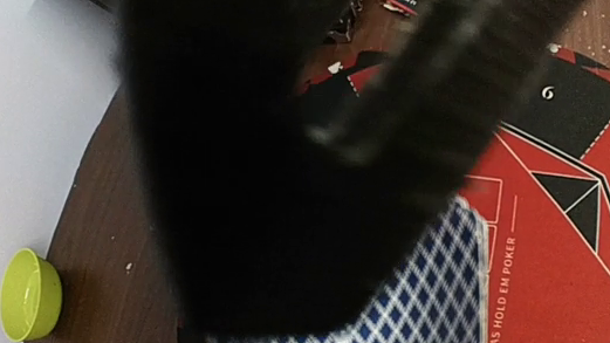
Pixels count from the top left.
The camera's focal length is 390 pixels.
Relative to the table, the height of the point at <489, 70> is 0.263 m.
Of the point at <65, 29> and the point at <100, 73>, the point at <100, 73> is lower.
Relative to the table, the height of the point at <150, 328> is 0.000 m.
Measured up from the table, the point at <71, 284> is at 0.000 m.
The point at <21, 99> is 0.118 m above the table.
